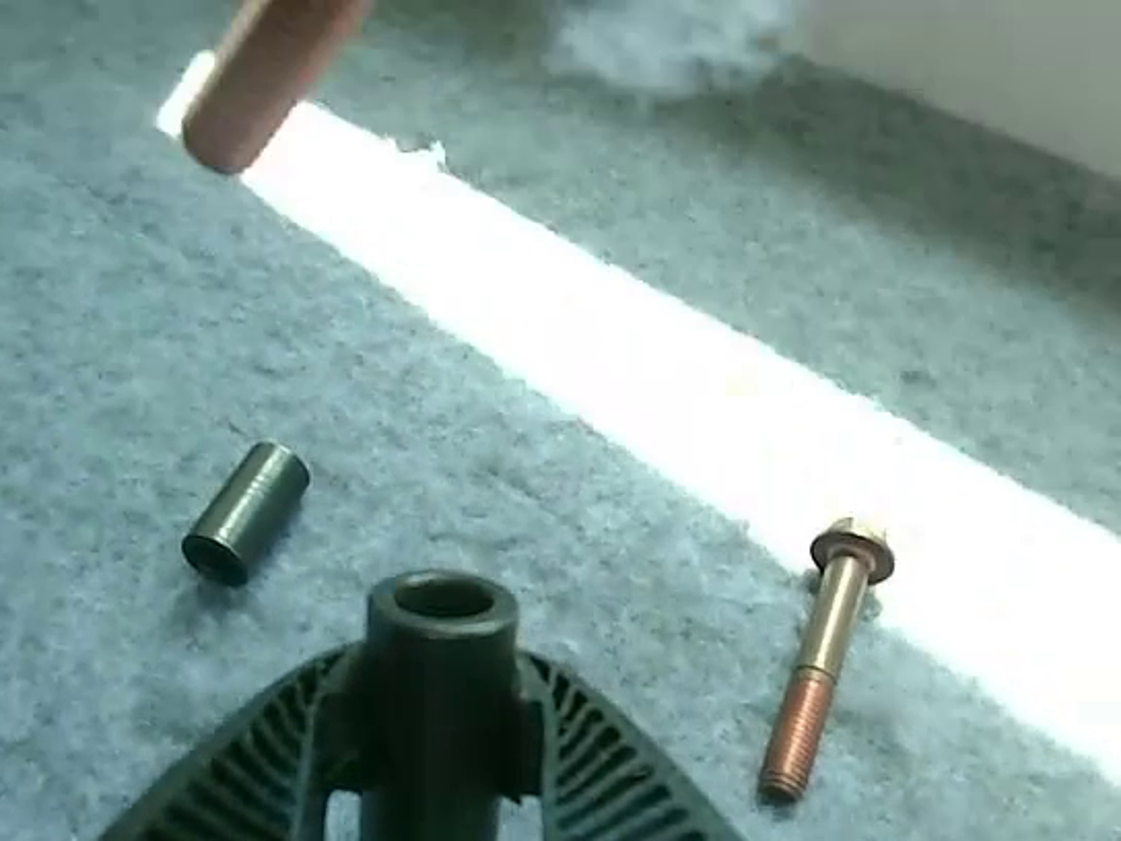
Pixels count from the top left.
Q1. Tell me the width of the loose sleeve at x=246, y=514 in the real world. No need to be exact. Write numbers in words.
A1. seventeen millimetres

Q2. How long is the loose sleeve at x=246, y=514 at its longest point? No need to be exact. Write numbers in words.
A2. thirty-seven millimetres

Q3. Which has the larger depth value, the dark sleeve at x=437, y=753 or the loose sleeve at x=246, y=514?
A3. the loose sleeve

